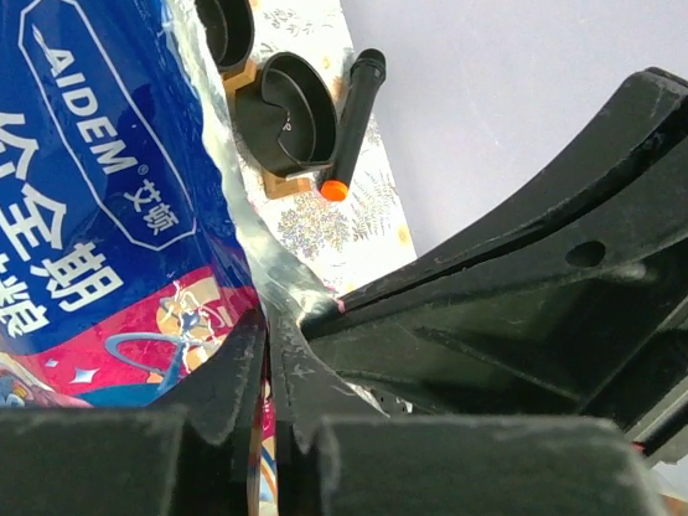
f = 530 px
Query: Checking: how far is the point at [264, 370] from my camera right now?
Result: 10.4 centimetres
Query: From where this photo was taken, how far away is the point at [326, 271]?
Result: 65.6 centimetres
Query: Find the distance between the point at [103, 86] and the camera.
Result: 14.1 centimetres
